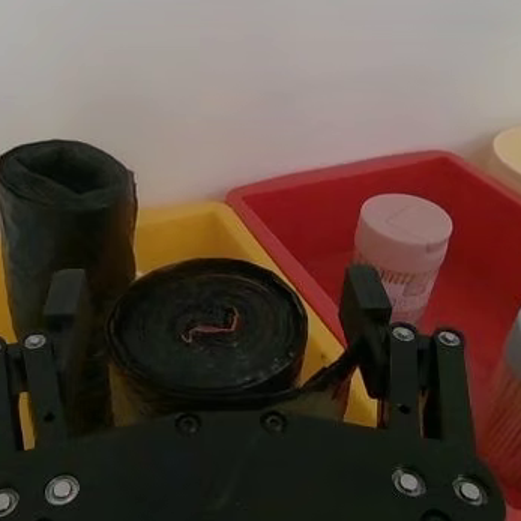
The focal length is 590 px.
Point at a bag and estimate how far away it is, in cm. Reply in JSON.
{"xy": [206, 343], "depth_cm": 13.4}
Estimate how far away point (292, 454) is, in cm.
11.0
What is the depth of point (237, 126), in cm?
36.8
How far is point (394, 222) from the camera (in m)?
0.337
